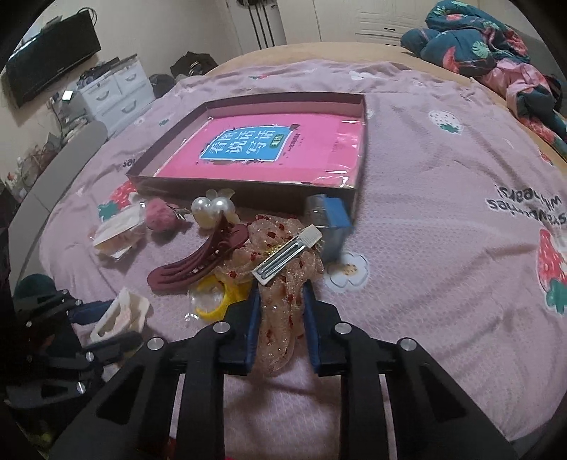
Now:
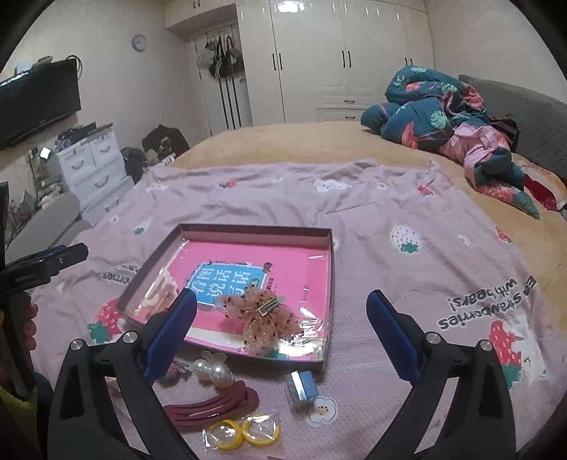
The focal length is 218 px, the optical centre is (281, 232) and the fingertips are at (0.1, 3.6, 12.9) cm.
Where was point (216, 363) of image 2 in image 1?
[219, 198]
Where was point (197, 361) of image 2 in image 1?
[198, 199]
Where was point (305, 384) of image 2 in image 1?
[332, 211]
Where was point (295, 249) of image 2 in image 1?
[325, 115]
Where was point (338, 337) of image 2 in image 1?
[372, 189]
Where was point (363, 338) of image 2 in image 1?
[401, 194]
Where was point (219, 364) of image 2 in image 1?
[222, 198]
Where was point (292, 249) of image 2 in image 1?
[323, 115]
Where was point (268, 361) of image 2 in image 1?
[286, 187]
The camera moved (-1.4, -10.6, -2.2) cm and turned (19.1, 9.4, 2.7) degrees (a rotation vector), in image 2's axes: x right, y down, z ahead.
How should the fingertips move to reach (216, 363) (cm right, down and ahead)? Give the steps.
Match in image 1: (219, 198)
Lens distortion: too large to triangulate
Depth ≈ 19.3 cm
Right of the camera ≈ -6.9 cm
Down from the camera ≈ 14.0 cm
From the fingertips = (right, down, depth) − fingertips = (-6.9, 14.0, 19.3) − (0.1, 3.6, 12.9) = (-7.0, 10.4, 6.4) cm
Between the fingers? no
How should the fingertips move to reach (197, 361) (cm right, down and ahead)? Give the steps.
Match in image 1: (198, 199)
Lens distortion: too large to triangulate
Depth ≈ 19.5 cm
Right of the camera ≈ -9.2 cm
Down from the camera ≈ 14.2 cm
From the fingertips = (right, down, depth) − fingertips = (-9.2, 14.2, 19.5) − (0.1, 3.6, 12.9) = (-9.3, 10.6, 6.6) cm
Between the fingers? no
